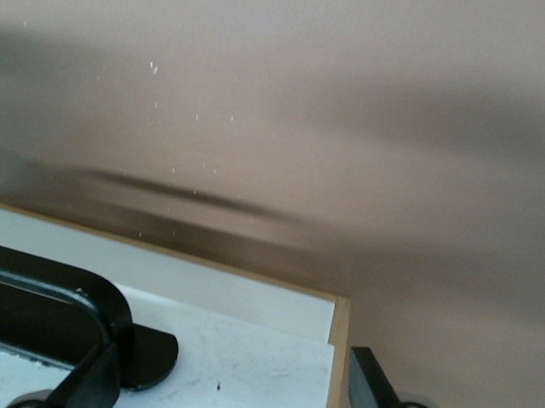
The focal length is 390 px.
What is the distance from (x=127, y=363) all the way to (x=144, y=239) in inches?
6.09

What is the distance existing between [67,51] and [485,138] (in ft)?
0.902

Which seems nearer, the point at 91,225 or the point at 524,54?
the point at 524,54

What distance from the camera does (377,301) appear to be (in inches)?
11.54

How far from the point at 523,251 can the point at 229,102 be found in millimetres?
211

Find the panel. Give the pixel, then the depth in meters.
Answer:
(242, 351), 0.217 meters

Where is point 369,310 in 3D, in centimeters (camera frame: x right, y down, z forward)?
(7.4, 8.2, 29.9)

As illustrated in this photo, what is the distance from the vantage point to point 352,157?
25.0 centimetres

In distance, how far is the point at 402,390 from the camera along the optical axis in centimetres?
32.5

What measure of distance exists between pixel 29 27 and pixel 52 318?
0.666 feet

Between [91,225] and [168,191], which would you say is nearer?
[168,191]

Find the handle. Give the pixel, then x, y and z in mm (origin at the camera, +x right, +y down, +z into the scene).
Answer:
(29, 283), at (-95, 31, 150)

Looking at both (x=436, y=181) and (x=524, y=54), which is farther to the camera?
(x=436, y=181)

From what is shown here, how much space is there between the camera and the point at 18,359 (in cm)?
18.1

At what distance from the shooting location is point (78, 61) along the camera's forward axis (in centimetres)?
26.7

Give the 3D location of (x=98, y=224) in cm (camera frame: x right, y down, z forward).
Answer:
(-14.8, 1.8, 32.9)

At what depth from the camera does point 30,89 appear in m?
0.286

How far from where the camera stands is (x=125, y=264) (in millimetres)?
286

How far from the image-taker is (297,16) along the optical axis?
0.223 meters
